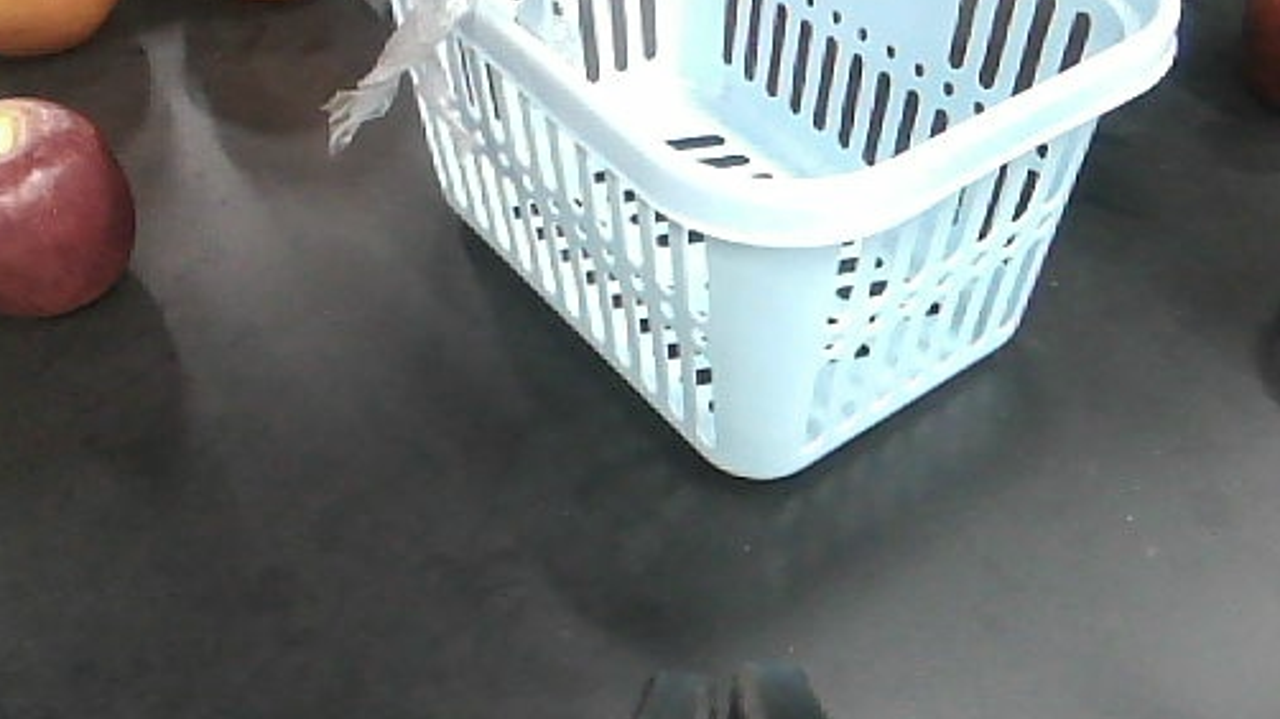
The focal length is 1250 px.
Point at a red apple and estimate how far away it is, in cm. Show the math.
Location: (34, 202)
Opposite edges: (35, 100), (35, 314)
Size in pixels = 314 - 100 = 214 px
Real size ≈ 8.2 cm
Distance from the camera = focal length · real size / size in pixels = 1250 · 8.2 / 214 = 47.9 cm
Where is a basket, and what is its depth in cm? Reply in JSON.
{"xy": [766, 126], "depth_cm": 58.3}
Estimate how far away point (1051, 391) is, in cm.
48.8
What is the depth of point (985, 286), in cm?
44.0
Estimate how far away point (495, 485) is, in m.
0.45
